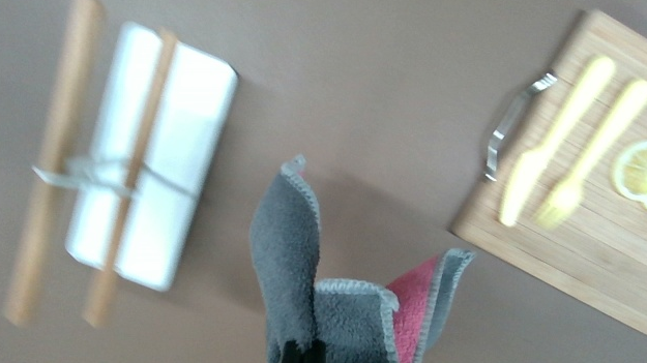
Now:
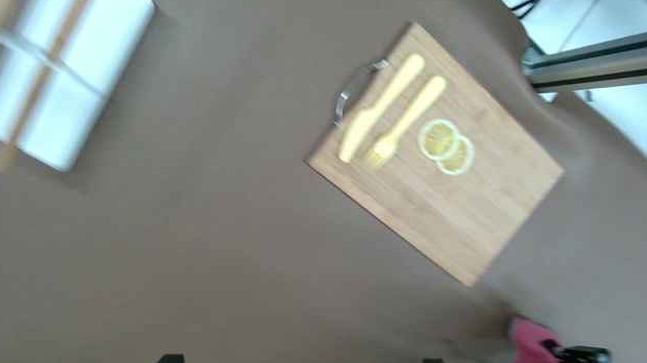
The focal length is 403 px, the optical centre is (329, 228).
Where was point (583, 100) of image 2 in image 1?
out of view
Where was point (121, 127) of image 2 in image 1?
[220, 229]
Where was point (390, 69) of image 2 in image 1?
[561, 87]
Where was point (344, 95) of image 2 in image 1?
[497, 136]
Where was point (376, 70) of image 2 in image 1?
[539, 92]
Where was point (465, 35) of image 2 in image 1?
out of view
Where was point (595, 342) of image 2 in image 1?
out of view
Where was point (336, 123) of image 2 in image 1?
[490, 176]
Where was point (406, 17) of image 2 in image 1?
[577, 4]
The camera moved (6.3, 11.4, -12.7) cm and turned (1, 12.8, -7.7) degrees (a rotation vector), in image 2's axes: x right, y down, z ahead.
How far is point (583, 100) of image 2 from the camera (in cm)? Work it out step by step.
Match in image 1: out of view, so can't triangulate
Depth ~ 62.2 cm
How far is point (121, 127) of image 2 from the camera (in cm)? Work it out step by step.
Match in image 1: (220, 229)
Lens distortion: small
Without the rotation = (220, 229) rotated by (-1, -12.8, 7.7) degrees = (116, 214)
Parallax in y = 214 - 127 = 87 px
Pixels from centre = 214 - 228 = -14 px
Depth = (focal length * move down - pixels from centre * move ahead) / parallax = (403 * 11.4 - (-14) * (-12.7)) / 87 = (4594.2 - 177.8) / 87 = 4416.4 / 87 = 50.8 cm
